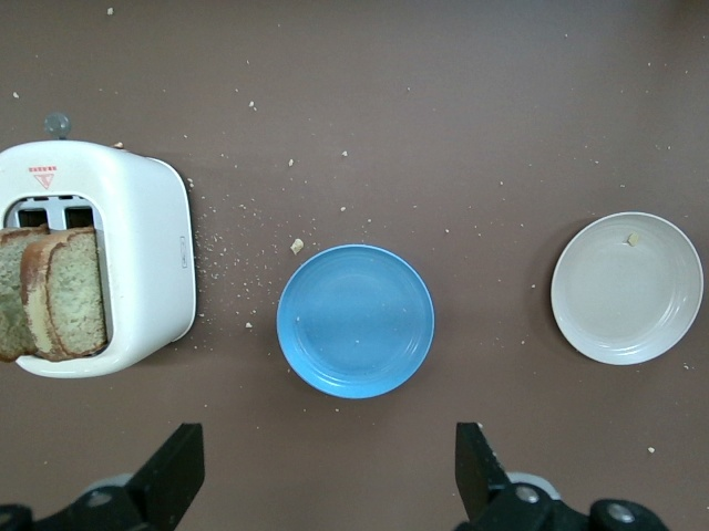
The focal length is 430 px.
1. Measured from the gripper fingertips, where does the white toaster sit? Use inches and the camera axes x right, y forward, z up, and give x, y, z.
(-10.0, 8.5, 5.5)
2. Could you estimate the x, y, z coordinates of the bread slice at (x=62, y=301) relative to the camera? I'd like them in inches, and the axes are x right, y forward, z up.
(-9.4, 13.5, -1.0)
